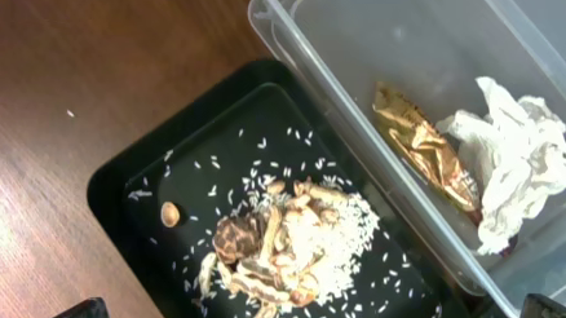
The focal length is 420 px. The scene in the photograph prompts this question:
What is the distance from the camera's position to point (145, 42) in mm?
385

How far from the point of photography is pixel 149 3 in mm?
388

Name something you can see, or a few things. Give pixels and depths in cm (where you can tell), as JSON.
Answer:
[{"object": "clear tub", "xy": [447, 14]}, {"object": "tissue", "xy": [525, 157], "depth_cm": 29.9}, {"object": "shallow black tray", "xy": [142, 189], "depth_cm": 36.9}]

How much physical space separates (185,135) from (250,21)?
11.5 centimetres

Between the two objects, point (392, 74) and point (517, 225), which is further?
point (392, 74)

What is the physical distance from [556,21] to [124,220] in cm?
39.0

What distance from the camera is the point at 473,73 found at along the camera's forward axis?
351 mm

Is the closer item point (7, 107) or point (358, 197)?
point (358, 197)

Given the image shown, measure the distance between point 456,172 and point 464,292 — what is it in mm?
106

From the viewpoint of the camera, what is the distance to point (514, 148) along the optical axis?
0.299 m

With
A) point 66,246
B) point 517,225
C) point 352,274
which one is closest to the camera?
point 517,225

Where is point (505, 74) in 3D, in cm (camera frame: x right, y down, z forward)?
(19.3, -7.3, 34.8)

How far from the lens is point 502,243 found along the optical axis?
29.1 centimetres

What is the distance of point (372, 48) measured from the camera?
0.362 meters

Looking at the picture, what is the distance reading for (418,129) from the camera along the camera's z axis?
1.061 feet

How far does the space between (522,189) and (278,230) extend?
0.190 m

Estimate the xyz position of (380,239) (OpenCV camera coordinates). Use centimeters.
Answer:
(8.2, 6.8, 34.6)

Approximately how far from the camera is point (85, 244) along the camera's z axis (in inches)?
14.59
